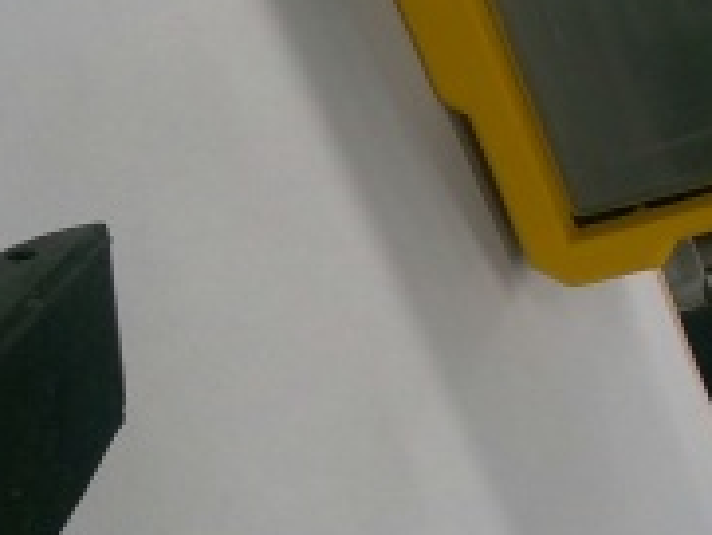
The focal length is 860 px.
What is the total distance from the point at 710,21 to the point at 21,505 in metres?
0.24

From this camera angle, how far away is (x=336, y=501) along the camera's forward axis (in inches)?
7.58

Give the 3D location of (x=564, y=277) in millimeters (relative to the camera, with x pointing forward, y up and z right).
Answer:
(296, -3, 73)

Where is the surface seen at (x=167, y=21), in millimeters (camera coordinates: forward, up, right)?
(181, 52, -40)

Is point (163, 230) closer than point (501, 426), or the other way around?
point (163, 230)

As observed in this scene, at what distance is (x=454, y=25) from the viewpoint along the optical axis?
274mm

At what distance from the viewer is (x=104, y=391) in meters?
0.09

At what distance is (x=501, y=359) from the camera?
28.1 centimetres

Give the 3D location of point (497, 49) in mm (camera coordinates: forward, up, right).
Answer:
(277, 72, 47)

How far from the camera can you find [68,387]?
8.4 cm

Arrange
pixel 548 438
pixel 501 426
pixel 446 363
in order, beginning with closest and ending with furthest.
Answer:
pixel 446 363, pixel 501 426, pixel 548 438

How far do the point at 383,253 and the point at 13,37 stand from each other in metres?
0.12

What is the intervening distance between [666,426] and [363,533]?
0.28 m

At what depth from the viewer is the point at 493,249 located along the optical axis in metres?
0.30

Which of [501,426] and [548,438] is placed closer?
[501,426]

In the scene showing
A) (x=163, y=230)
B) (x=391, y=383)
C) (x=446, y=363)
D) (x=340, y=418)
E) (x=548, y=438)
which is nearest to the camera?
(x=163, y=230)

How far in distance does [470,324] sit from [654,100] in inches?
3.66

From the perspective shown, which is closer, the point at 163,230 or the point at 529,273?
the point at 163,230

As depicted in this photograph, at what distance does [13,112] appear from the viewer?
144 mm

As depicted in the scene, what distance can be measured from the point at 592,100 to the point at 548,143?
0.82 inches

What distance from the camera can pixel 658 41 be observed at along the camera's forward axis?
26.0 cm

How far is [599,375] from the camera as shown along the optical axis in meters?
0.36

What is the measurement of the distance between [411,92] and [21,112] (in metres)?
0.15
